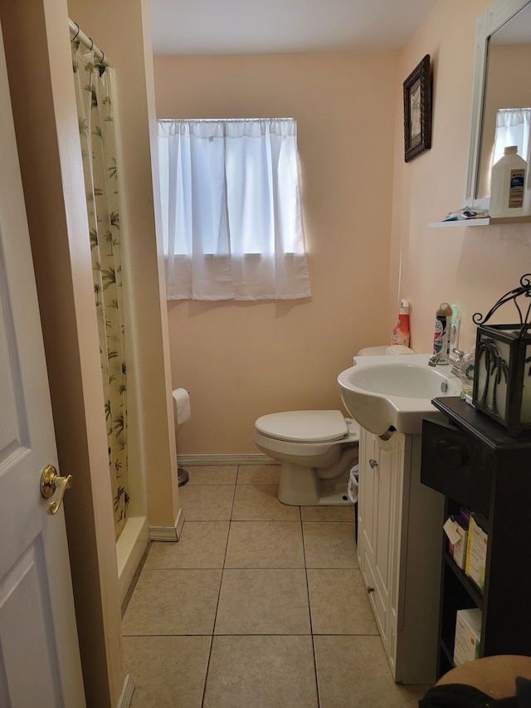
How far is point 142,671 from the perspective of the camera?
1614mm

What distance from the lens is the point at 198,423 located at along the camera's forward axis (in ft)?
10.1

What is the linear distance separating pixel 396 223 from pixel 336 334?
2.40ft

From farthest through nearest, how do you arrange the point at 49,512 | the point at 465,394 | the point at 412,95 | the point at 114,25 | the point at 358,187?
the point at 358,187
the point at 412,95
the point at 114,25
the point at 465,394
the point at 49,512

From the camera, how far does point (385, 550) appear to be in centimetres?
162

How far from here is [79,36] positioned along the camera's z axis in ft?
5.16

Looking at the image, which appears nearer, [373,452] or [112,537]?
[112,537]

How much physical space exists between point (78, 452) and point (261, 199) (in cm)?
197

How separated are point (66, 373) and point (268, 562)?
1429 mm

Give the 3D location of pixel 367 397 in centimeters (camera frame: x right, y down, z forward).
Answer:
(32, 14, 151)

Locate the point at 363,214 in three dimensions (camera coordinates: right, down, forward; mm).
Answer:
(578, -819, 2795)

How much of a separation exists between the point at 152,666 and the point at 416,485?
1101 millimetres

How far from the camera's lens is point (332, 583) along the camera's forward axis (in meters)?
2.02

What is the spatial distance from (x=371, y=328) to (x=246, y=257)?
877 mm

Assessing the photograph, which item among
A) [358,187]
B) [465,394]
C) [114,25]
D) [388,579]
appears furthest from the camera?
[358,187]

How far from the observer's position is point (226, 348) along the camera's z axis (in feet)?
9.75

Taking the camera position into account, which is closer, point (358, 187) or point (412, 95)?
point (412, 95)

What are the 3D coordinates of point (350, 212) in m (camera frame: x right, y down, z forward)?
(0.50, -0.83, 2.79)

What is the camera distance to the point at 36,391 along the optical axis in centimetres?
101

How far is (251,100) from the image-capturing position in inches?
105

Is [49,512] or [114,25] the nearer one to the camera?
[49,512]

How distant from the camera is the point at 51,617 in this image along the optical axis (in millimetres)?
1061

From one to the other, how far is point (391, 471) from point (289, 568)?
2.84 ft
